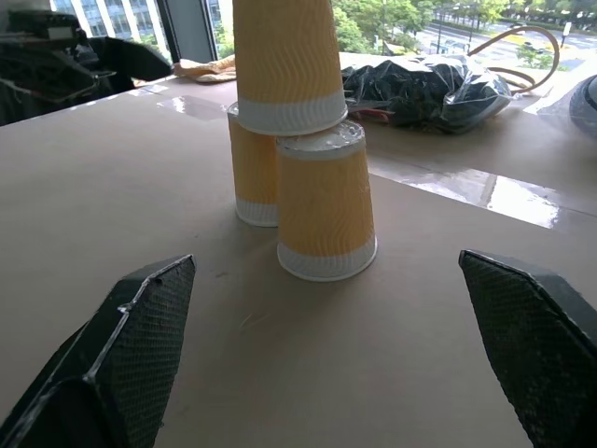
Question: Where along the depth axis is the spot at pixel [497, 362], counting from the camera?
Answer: approximately 8.2 centimetres

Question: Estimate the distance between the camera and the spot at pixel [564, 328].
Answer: approximately 6.3 centimetres

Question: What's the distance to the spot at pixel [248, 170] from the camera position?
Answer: approximately 28.5 centimetres

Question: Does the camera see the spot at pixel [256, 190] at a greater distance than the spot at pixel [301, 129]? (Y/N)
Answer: Y

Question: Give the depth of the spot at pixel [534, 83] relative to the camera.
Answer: approximately 49.5 centimetres

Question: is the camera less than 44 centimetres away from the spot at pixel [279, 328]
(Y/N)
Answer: Y

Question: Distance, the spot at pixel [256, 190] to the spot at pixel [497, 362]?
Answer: approximately 22.9 centimetres

